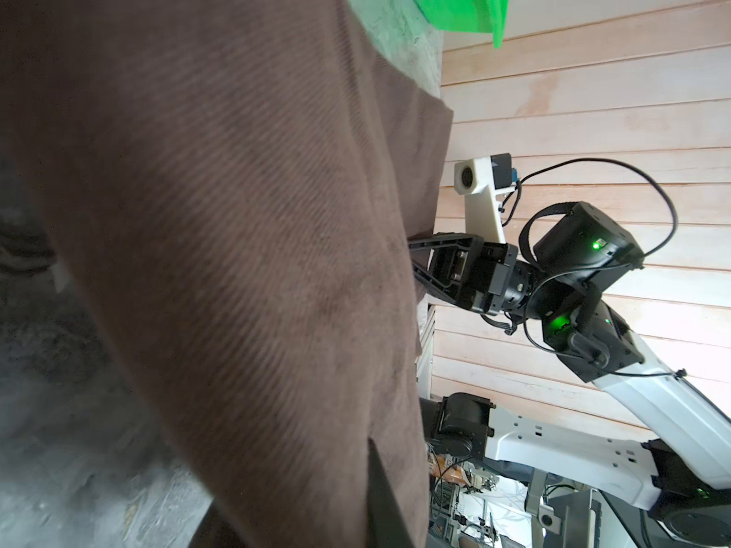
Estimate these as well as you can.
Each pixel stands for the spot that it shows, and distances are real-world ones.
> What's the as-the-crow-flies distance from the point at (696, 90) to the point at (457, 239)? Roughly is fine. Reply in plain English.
Somewhere around 0.55 metres.
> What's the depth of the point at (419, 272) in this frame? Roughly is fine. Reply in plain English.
0.31 metres from the camera.
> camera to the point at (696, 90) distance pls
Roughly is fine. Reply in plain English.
The depth is 0.54 metres.
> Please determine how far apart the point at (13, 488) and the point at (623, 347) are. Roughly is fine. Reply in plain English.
Around 0.45 metres, point to point.
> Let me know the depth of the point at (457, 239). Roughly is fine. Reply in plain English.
I'd say 0.31 metres.
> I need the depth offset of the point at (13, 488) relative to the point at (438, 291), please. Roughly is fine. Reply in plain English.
Roughly -0.23 metres.
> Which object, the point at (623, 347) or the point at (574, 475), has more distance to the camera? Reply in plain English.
My answer is the point at (574, 475).
